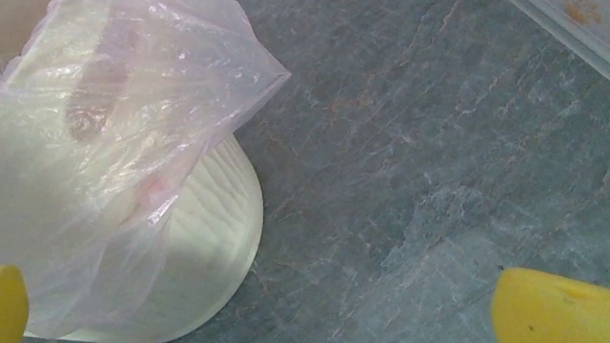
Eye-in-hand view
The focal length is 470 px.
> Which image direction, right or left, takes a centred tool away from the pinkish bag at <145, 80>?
right
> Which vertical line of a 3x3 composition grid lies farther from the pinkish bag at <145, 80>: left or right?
right
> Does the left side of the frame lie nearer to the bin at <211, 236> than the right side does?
yes
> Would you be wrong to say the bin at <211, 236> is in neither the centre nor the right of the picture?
no
